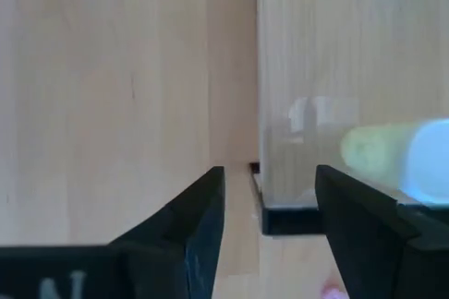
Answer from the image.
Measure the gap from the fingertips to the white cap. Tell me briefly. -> 2.2 in.
